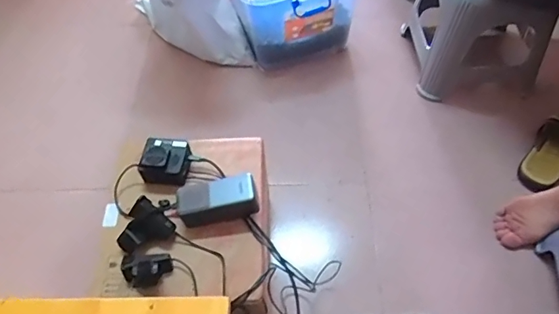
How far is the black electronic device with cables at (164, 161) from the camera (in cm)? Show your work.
Opposite edges: (139, 162), (191, 162)
Physical size ≈ 9.4 cm
Size in pixels = 191 - 139 = 52 px
Focal length ≈ 450 px
Distance from the camera = focal length × physical size / size in pixels = 450 × 9.4 / 52 = 81.3 cm
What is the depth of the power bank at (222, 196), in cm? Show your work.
Opposite edges: (176, 209), (257, 192)
Physical size ≈ 13.9 cm
Size in pixels = √((257 - 176)² + (209 - 192)²) = 83 px
Distance from the camera = focal length × physical size / size in pixels = 450 × 13.9 / 83 = 75.4 cm
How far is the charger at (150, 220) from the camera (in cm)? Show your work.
Opposite edges: (161, 210), (125, 252)
Physical size ≈ 9.0 cm
Size in pixels = √((161 - 125)² + (252 - 210)²) = 55 px
Distance from the camera = focal length × physical size / size in pixels = 450 × 9.0 / 55 = 73.6 cm
